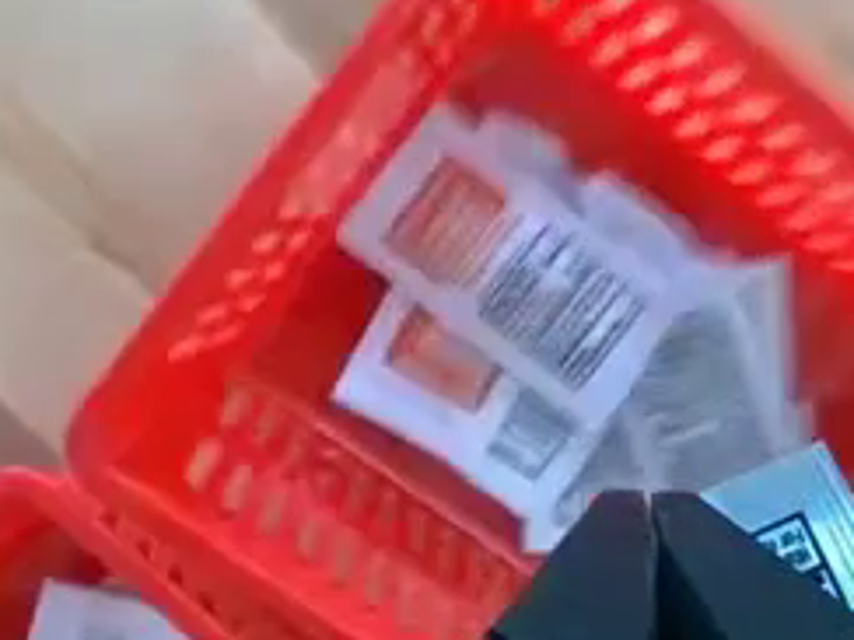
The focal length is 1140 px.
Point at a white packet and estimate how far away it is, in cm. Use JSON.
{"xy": [456, 229], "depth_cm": 22.4}
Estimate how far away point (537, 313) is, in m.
0.228
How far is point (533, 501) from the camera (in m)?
0.236
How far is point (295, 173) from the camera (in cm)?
17.1
